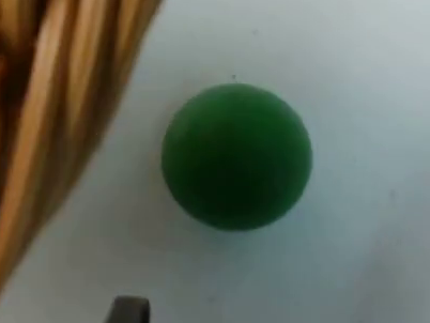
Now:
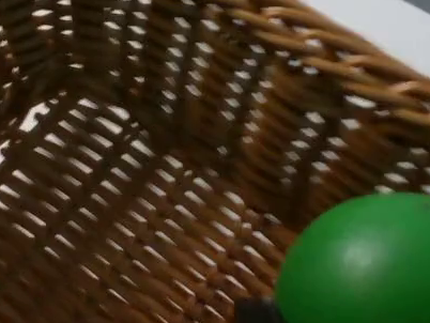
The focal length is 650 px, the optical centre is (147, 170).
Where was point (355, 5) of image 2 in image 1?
out of view
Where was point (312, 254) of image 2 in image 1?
moved
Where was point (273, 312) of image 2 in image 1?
on the gripper
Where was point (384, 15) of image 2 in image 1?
out of view
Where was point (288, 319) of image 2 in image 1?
on the gripper
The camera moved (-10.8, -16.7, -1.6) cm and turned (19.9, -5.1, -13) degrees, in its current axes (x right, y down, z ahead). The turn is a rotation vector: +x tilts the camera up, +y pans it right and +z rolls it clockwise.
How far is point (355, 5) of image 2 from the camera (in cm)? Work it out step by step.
Match in image 1: out of view, so can't triangulate
Depth ≈ 43.5 cm
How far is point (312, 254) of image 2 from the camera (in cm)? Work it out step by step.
Match in image 1: it moved, so can't triangulate
Depth ≈ 12.1 cm
